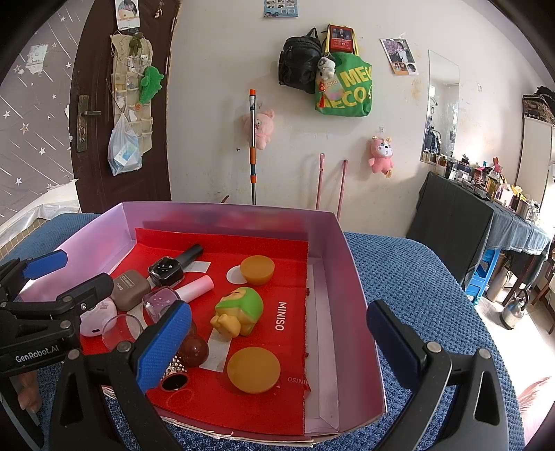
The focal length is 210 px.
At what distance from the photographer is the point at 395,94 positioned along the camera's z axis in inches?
36.83

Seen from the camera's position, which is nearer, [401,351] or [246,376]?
[401,351]

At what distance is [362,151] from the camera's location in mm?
1153

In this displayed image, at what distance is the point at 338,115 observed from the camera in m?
1.008

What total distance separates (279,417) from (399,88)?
1.536m

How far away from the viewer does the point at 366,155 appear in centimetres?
116.5

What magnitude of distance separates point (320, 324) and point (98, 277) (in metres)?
0.191

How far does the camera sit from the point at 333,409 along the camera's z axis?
115mm

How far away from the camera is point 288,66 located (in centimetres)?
83.1

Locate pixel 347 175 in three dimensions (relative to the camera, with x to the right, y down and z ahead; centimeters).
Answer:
(43.2, -41.3, 124.0)

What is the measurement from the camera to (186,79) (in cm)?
98.8

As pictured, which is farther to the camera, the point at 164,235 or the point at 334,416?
the point at 164,235

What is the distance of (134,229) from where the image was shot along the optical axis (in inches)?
10.91

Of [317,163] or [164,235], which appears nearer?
[164,235]

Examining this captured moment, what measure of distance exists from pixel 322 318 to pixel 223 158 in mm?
1289

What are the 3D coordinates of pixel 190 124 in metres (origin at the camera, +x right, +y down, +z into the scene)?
(-0.569, -0.760, 1.153)

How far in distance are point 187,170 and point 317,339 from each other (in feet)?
4.743

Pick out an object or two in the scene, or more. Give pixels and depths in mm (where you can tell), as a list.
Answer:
- blue textured cloth [416, 278]: 250 mm
- mop [253, 146]: 1091 mm
- cluttered dark-draped table [486, 222]
- yellow-green toy [239, 312]: 156 mm
